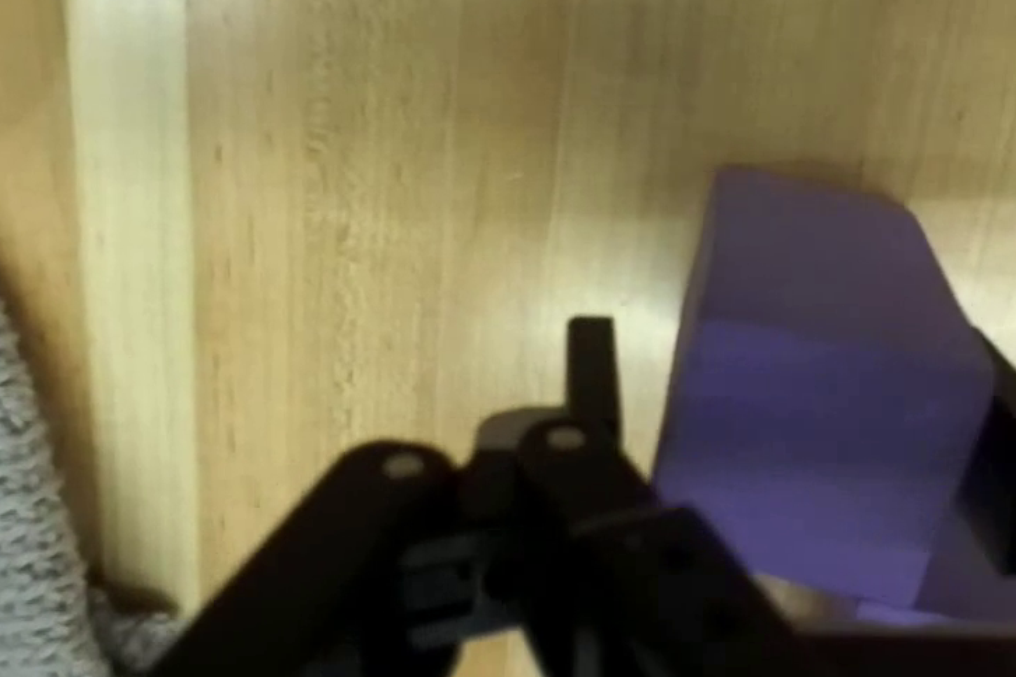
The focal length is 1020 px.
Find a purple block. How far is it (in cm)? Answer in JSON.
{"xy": [830, 368], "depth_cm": 12.7}
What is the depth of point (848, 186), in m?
0.199
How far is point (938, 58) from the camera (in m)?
0.189
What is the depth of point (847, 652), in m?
0.091
